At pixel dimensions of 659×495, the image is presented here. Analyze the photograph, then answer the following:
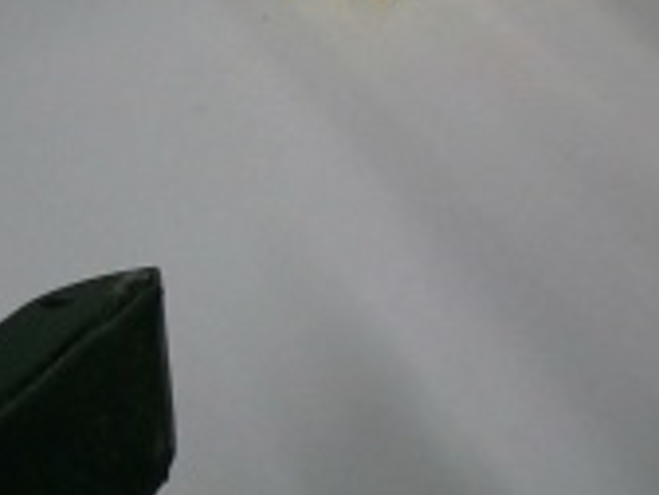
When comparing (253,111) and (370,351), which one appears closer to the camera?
(370,351)

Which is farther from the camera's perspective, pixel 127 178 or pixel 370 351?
pixel 127 178

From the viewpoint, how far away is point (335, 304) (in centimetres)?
15.0

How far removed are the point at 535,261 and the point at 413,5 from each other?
0.07 metres

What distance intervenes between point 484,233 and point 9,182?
10.0cm

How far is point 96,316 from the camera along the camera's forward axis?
78 mm

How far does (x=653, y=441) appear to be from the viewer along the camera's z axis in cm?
12.1

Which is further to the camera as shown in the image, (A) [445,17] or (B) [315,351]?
(A) [445,17]

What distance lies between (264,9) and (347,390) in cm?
9.7

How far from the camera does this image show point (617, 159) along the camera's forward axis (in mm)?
150

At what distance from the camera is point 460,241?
0.15m

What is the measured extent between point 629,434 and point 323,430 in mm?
48

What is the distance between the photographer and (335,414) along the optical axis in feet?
0.46

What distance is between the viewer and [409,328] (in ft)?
0.47

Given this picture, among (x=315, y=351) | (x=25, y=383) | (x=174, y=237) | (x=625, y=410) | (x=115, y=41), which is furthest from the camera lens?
(x=115, y=41)

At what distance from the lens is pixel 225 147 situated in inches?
7.00

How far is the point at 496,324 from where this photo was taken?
0.14 metres

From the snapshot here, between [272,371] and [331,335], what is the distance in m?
0.01

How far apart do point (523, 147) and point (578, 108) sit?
14 millimetres

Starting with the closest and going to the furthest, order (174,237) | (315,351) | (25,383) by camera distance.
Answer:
(25,383) → (315,351) → (174,237)

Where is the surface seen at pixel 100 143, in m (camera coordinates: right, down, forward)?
(-0.046, -0.022, 0.188)

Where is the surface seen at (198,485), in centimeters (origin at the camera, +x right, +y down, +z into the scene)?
(-2.0, 3.7, 14.0)

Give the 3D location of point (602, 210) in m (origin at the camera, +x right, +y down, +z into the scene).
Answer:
(0.048, -0.007, 0.145)
